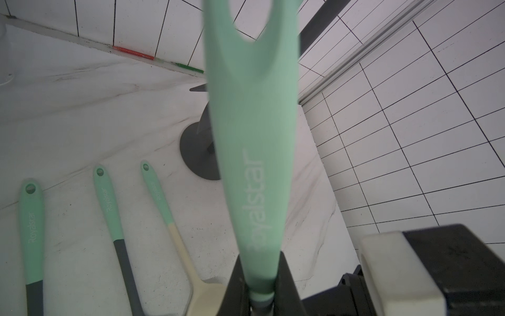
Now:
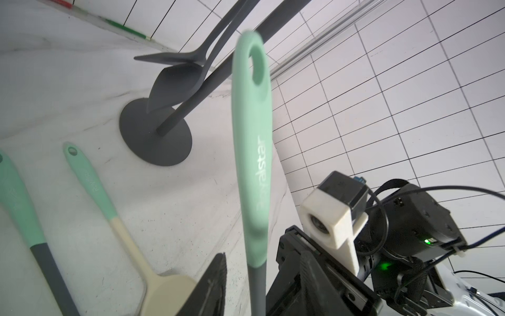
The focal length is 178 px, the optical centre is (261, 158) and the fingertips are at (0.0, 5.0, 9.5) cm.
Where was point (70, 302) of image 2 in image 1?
[135, 292]
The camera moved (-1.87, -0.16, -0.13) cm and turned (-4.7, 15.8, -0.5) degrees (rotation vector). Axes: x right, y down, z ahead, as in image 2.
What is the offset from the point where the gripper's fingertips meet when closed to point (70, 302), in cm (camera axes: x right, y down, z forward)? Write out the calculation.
In image 1: (135, 292)
Lens distortion: small, but non-square pixels can throw off triangulation
Depth ≈ 20.4 cm
Right of the camera ≈ -22.1 cm
Down from the camera ≈ 15.4 cm
Offset = (right, down, depth) - fingertips = (-22.1, 15.4, 20.4) - (0.0, 5.0, 9.5) = (-22.1, 10.4, 10.9) cm
Between the fingers? no
